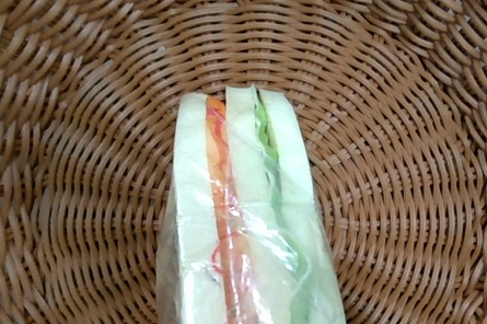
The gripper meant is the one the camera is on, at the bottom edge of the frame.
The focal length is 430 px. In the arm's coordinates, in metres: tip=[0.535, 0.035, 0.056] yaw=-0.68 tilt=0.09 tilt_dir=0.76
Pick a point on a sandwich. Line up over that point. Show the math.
Sandwich: at (251, 277)
Where the gripper would land: (248, 319)
Error right in the picture ≈ 0.003 m
Error up in the picture ≈ 0.026 m
Picture right, in the arm's axes = (cos(yaw), sin(yaw)) = (cos(-0.68), sin(-0.68)) = (0.778, -0.629)
Picture up, in the arm's axes = (-sin(yaw), cos(yaw)) = (0.629, 0.778)
Move = error right · picture right + error up · picture up = 0.003 · (0.778, -0.629) + 0.026 · (0.629, 0.778) = (0.019, 0.018) m
Goal = tip + move = (0.535, 0.035) + (0.019, 0.018) = (0.554, 0.053) m
Distance to move = √(0.019² + 0.018²) = 0.026 m
Lined up before moving (within 0.02 m)? 0.026 ≥ 0.02, so no
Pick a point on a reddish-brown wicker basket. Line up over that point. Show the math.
Reddish-brown wicker basket: at (453, 132)
Where the gripper would land: (248, 319)
Error right in the picture ≈ 0.099 m
Error up in the picture ≈ 0.072 m
Picture right, in the arm's axes = (cos(yaw), sin(yaw)) = (cos(-0.68), sin(-0.68)) = (0.778, -0.629)
Picture up, in the arm's axes = (-sin(yaw), cos(yaw)) = (0.629, 0.778)
Move = error right · picture right + error up · picture up = 0.099 · (0.778, -0.629) + 0.072 · (0.629, 0.778) = (0.122, -0.006) m
Goal = tip + move = (0.535, 0.035) + (0.122, -0.006) = (0.657, 0.029) m
Distance to move = √(0.122² + (-0.006)²) = 0.122 m
Lined up before moving (within 0.02 m)? 0.122 ≥ 0.02, so no
